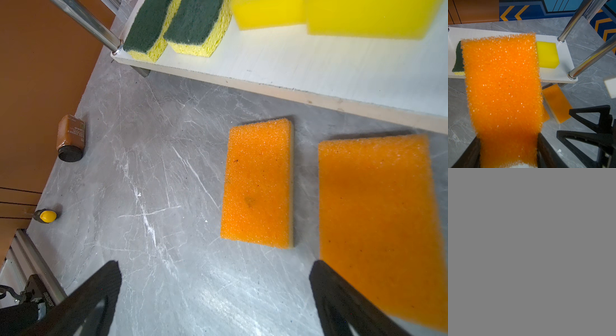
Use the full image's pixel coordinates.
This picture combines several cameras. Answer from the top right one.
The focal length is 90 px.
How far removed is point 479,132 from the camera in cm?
7.1

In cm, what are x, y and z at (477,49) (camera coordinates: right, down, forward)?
(-4.7, -2.7, 7.2)

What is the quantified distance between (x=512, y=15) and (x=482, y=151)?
0.603 m

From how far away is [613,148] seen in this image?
14.8 cm

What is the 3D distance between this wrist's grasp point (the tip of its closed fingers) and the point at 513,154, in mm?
16

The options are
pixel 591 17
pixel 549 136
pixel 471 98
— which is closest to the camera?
pixel 471 98

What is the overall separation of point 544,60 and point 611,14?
0.584 metres

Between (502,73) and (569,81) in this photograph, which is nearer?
(502,73)

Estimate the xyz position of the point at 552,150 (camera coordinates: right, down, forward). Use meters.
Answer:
(0.013, 0.045, 0.075)

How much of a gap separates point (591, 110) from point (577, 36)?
0.456 meters

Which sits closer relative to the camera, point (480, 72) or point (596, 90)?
point (480, 72)

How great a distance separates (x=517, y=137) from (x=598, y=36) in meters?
0.726

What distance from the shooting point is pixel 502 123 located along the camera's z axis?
0.077 meters

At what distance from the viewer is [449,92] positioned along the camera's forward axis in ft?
0.876

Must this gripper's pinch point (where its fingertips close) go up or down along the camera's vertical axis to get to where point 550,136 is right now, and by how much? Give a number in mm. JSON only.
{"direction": "down", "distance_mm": 108}

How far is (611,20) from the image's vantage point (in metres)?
0.645

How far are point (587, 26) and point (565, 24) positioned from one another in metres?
0.137

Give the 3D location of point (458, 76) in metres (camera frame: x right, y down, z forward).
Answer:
(-0.219, -0.022, 0.239)

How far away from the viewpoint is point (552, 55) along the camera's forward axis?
0.336 metres

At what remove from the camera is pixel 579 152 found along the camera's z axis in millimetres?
182

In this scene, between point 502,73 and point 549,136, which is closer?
point 502,73

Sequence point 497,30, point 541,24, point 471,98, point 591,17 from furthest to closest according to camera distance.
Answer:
point 591,17 > point 541,24 > point 497,30 > point 471,98

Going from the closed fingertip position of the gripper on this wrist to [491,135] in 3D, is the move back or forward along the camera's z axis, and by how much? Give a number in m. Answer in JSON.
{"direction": "back", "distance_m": 0.018}

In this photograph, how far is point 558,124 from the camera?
350mm

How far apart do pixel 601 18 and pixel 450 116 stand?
91.8cm

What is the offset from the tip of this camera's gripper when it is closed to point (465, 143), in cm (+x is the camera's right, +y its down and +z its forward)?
(-16.6, 11.3, 14.4)

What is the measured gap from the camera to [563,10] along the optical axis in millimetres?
628
